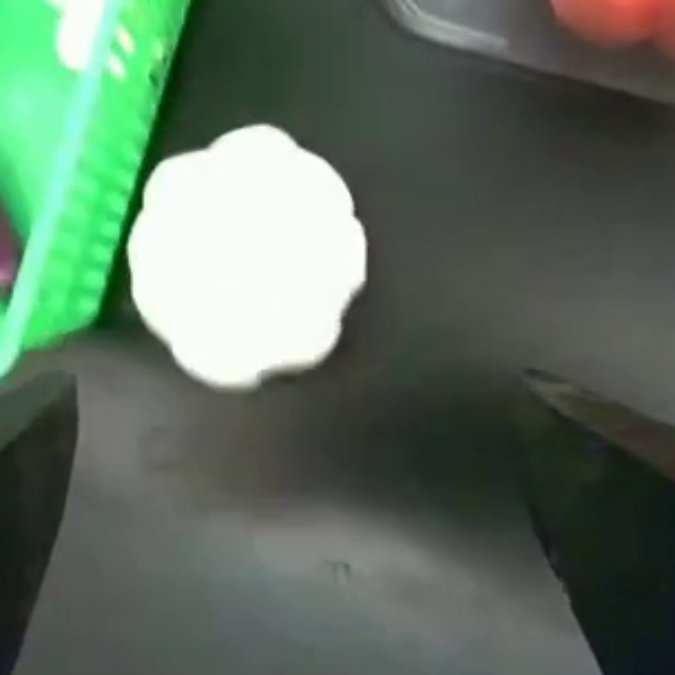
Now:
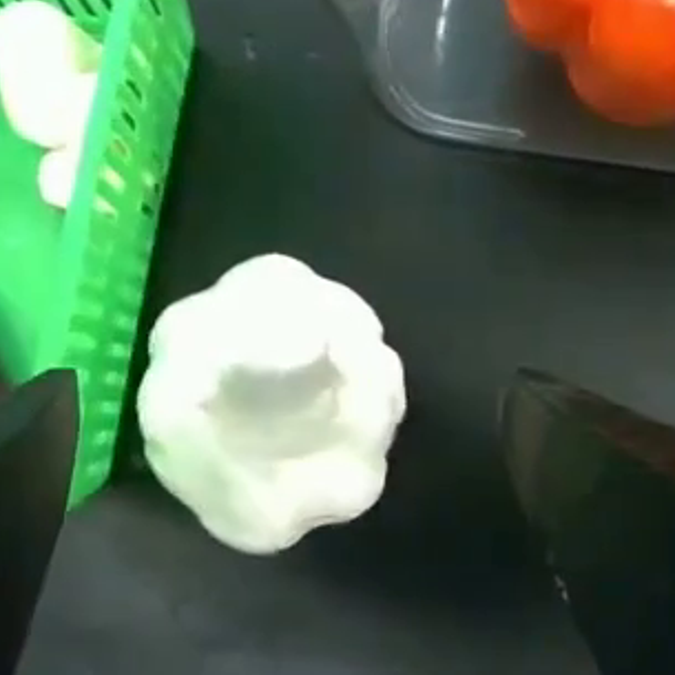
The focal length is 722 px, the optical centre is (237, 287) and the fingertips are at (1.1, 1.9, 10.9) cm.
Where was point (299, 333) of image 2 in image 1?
[278, 199]
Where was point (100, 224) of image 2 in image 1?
[110, 82]
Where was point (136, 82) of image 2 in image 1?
out of view
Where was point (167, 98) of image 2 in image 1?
out of view
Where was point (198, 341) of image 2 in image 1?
[187, 195]
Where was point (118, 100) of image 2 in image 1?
out of view
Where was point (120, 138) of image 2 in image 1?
[136, 5]
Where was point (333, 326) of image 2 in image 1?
[308, 197]
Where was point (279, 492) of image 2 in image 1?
[246, 334]
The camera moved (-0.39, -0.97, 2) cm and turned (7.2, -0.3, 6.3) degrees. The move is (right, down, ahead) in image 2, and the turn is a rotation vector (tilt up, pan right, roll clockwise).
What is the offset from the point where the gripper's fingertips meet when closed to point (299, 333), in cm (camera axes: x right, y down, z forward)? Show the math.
Same point in image 1: (278, 199)
Lens distortion: small
Without the rotation = (278, 199) rotated by (-7.2, 0.3, -6.3) degrees = (277, 286)
Parallax in y = 286 - 333 = -47 px
Pixels from centre = 286 - 287 = -1 px
Depth = (focal length * move down - pixels from centre * move ahead) / parallax = (722 * (-0.97) - (-1) * 2) / (-47) = (-700.34 - (-2)) / (-47) = -698.34 / (-47) = 14.9 cm
Right of the camera = (x - centre x) * depth / focal length = (299 - 237) * 14.9 / 722 = 1.3 cm
Down from the camera = (y - centre y) * depth / focal length = (333 - 287) * 14.9 / 722 = 0.9 cm
Offset = (right, down, depth) - fingertips = (1.3, 0.9, 14.9) - (1.1, 1.9, 10.9) = (0.2, -1.0, 4.0) cm
Between the fingers? no
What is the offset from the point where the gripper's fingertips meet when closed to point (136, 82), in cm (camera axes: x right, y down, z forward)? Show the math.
Same point in image 1: out of view, so can't triangulate
Depth ~ 15.4 cm
Right of the camera = (x - centre x) * depth / focal length = (136 - 237) * 15.4 / 722 = -2.2 cm
Down from the camera = (y - centre y) * depth / focal length = (82 - 287) * 15.4 / 722 = -4.4 cm
Offset = (right, down, depth) - fingertips = (-2.2, -4.4, 15.4) - (1.1, 1.9, 10.9) = (-3.3, -6.3, 4.5) cm
Between the fingers? no
